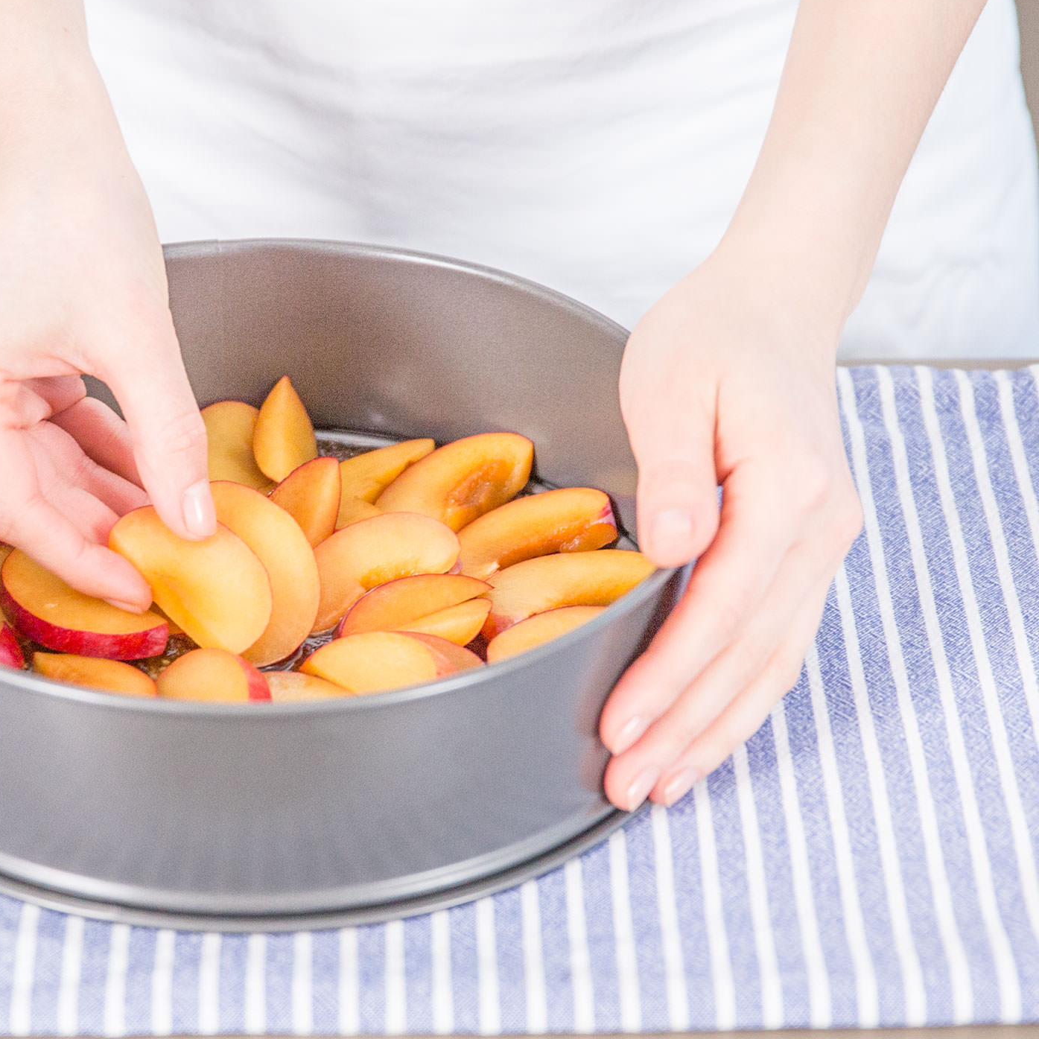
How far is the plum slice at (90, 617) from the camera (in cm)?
110.7
